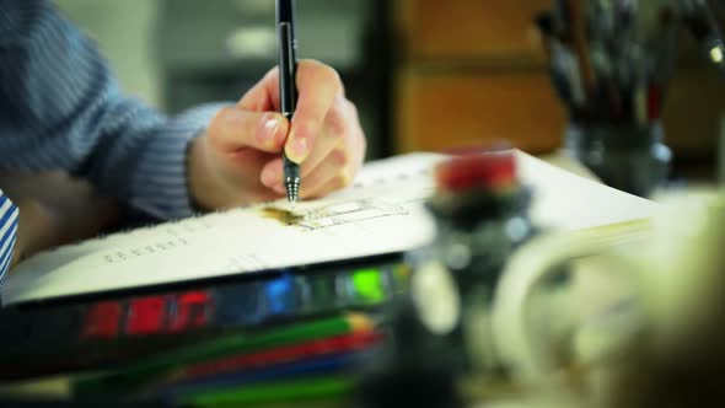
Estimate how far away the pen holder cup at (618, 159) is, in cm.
101.7
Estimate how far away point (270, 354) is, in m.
0.647
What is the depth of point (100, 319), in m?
0.737
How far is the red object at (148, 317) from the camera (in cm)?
73.6
